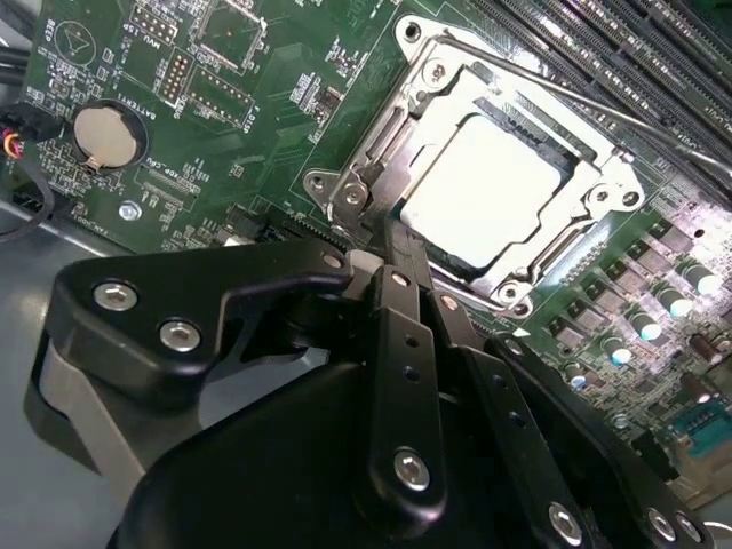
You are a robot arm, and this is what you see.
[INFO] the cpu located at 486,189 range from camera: 0.15 metres
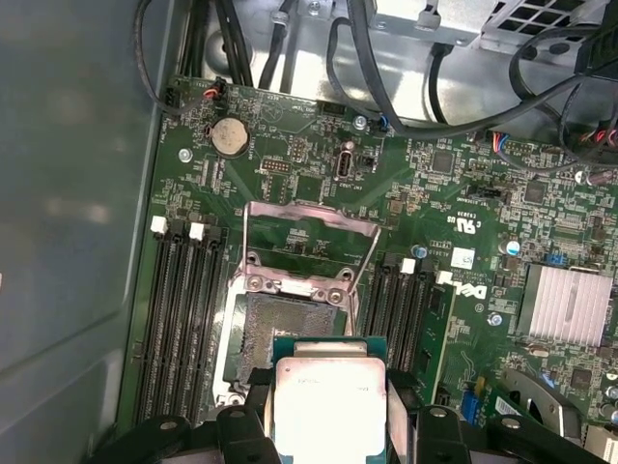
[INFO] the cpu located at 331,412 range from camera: 0.14 metres
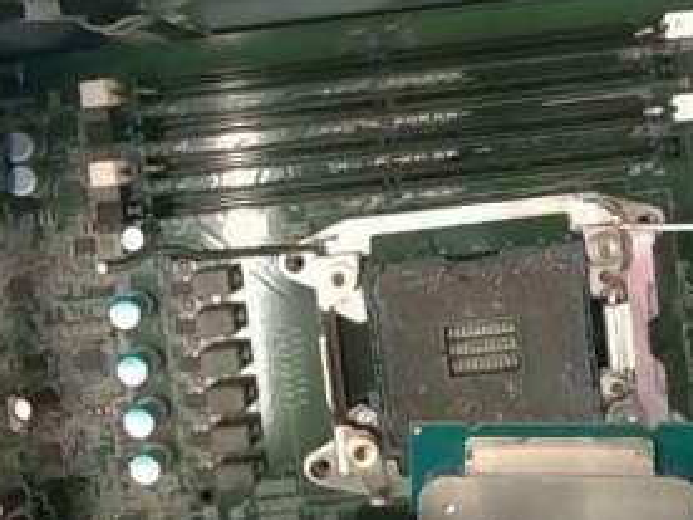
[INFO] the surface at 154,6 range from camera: 0.25 metres
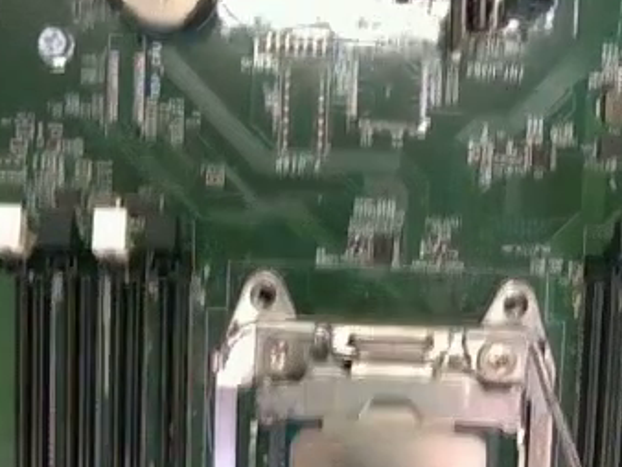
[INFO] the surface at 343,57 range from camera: 0.17 metres
